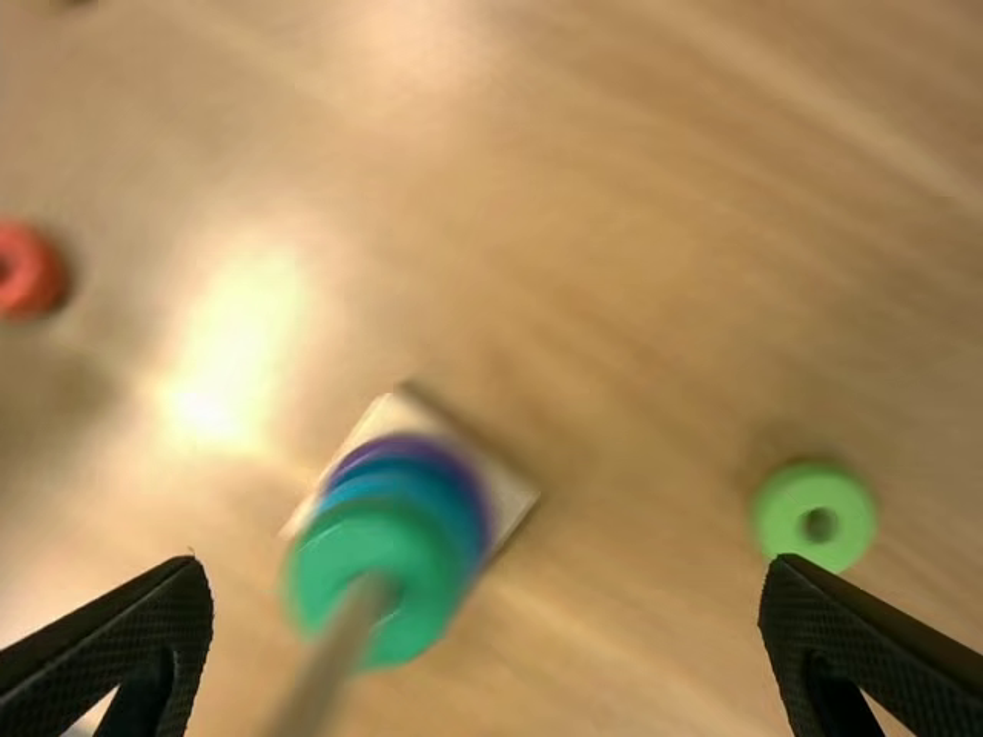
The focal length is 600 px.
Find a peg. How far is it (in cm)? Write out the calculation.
Position in the image: (347, 627)
Edge pixels: (313, 649), (353, 674)
Apparent size = √((353 - 313)² + (674 - 649)²) = 47 px
Physical size ≈ 1.2 cm
Depth = focal length · physical size / apparent size = 600 · 1.2 / 47 = 15.3 cm
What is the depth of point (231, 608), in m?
0.299
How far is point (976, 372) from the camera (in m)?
0.276
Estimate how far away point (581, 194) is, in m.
0.273
